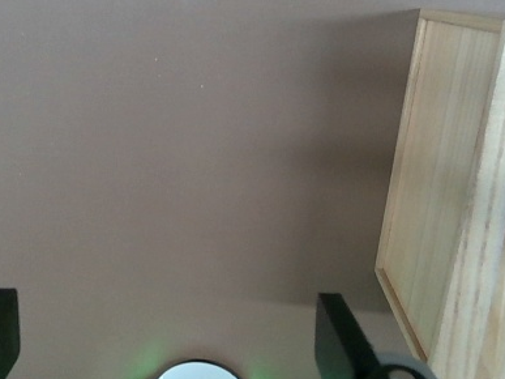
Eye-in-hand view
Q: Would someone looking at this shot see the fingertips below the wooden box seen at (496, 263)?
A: Yes.
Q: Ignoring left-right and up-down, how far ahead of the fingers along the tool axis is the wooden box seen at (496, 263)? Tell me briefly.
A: That'd be 0.270 meters.
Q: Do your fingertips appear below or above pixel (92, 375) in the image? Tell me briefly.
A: In the image, the fingertips are above pixel (92, 375).
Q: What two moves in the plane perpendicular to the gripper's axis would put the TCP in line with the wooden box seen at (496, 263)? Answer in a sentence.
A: It's 0.270 meters to the right and 0.078 meters down in the gripper's frame.
